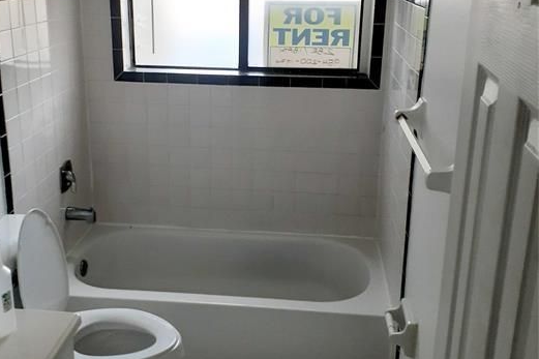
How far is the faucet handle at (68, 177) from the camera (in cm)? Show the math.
Opposite edges: (67, 159), (68, 192)
True span ~ 15.3 cm
Apparent span = sqrt((68 - 67)**2 + (192 - 159)**2) = 33 px
Focal length ~ 620 px
Distance = focal length * true span / apparent span = 620 * 15.3 / 33 = 287.5 cm
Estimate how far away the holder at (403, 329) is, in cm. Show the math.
Opposite edges: (387, 310), (414, 357)
True span ~ 17.8 cm
Apparent span = sqrt((414 - 387)**2 + (357 - 310)**2) = 54 px
Distance = focal length * true span / apparent span = 620 * 17.8 / 54 = 204.4 cm
